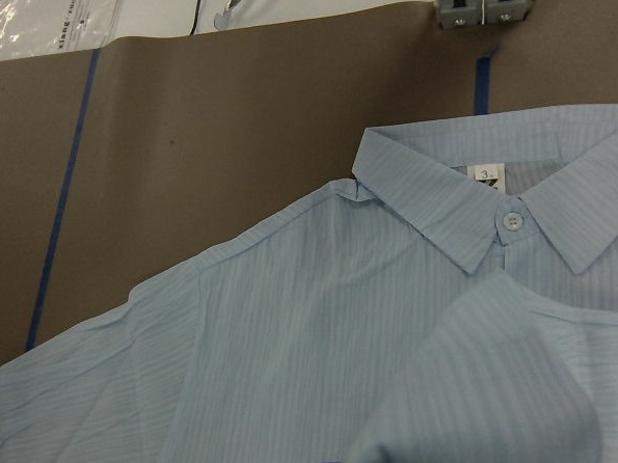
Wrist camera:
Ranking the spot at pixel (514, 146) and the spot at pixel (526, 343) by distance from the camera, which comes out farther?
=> the spot at pixel (514, 146)
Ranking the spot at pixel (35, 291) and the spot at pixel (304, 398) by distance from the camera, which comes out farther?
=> the spot at pixel (35, 291)
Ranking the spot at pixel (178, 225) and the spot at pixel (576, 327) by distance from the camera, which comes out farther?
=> the spot at pixel (178, 225)
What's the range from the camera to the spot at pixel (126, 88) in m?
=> 0.495 meters
